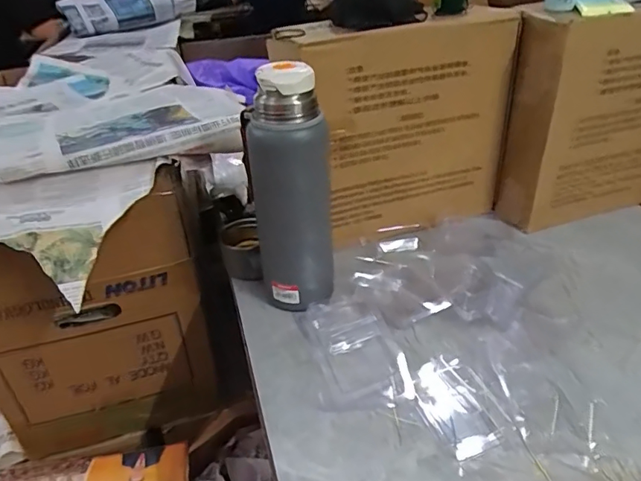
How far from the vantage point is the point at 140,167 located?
58.8 centimetres

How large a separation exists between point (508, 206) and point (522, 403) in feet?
1.106

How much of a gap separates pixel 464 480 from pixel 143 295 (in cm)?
49.9

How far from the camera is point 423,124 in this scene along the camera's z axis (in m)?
0.622

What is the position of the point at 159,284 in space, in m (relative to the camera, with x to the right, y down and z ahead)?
(-0.229, 0.063, 0.708)

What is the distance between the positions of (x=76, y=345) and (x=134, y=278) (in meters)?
0.141

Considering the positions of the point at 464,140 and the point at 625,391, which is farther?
the point at 464,140

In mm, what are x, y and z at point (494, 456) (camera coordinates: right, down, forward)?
(144, 178, 409)

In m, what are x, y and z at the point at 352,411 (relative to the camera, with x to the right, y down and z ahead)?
(0.029, 0.155, 0.451)

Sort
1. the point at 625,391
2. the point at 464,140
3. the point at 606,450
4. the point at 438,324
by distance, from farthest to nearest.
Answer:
the point at 464,140 > the point at 438,324 > the point at 625,391 > the point at 606,450

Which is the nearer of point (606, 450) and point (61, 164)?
point (606, 450)

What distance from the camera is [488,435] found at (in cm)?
42.2

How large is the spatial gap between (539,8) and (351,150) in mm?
297

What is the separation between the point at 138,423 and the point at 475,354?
0.614 meters

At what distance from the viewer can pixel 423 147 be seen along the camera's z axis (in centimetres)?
64.0

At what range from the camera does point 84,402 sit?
77.8cm

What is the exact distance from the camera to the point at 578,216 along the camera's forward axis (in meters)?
0.698

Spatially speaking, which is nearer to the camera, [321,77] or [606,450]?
[606,450]

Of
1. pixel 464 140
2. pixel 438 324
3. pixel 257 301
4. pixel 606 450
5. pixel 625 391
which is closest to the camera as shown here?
pixel 606 450

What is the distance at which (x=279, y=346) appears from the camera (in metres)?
0.530

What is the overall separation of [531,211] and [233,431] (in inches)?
21.76

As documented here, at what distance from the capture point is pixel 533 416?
1.429ft

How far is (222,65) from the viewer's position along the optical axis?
116.6cm
